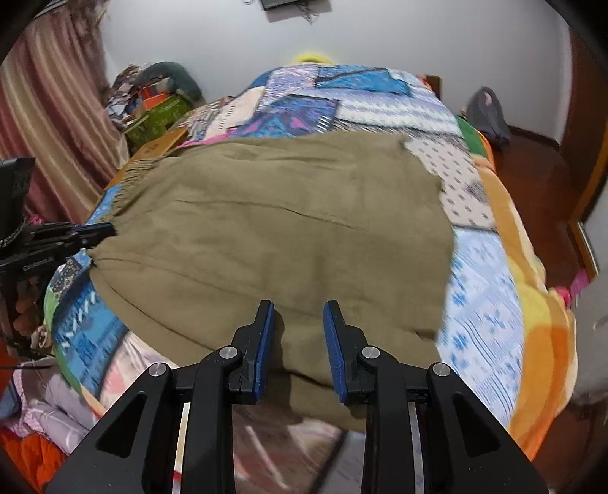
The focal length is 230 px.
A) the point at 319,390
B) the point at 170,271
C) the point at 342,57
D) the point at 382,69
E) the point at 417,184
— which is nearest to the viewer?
the point at 319,390

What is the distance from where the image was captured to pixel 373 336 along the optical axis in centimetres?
11.5

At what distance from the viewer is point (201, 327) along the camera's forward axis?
111 millimetres

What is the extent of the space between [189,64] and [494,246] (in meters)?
2.076

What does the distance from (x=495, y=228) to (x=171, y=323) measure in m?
0.299

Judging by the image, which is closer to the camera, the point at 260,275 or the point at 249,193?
the point at 260,275

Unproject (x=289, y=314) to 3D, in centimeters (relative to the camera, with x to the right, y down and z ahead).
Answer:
(-0.4, 3.3, 12.1)

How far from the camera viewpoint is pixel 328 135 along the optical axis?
0.296 meters

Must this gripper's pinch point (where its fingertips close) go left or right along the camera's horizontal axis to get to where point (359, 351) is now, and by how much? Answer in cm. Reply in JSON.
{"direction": "right", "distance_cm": 2.1}

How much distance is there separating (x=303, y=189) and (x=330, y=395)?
0.464 ft

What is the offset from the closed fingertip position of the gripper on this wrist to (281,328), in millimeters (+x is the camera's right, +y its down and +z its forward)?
(-9, 2, -14)

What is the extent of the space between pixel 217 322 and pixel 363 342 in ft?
0.238

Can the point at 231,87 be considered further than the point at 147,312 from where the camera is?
Yes

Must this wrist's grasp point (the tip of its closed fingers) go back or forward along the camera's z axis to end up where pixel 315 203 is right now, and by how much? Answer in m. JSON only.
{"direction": "forward", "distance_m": 0.037}

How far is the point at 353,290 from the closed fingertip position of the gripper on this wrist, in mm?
34

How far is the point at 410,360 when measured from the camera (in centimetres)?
10.7

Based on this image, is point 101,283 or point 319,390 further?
point 101,283

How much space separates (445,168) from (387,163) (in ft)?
0.355

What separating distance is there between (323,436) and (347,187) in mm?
181

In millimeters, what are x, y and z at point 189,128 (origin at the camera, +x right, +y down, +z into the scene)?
(-529, -608, 952)

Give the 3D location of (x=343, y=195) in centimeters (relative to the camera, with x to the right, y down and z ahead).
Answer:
(3.7, -4.5, 18.0)

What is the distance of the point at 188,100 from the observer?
4.828 ft

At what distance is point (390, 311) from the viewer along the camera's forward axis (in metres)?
0.126

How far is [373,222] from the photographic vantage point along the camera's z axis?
158 millimetres

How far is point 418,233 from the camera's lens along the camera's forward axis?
0.156 metres

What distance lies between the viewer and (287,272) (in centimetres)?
13.3

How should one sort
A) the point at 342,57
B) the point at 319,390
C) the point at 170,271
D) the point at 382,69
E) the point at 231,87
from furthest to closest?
the point at 231,87
the point at 342,57
the point at 382,69
the point at 170,271
the point at 319,390
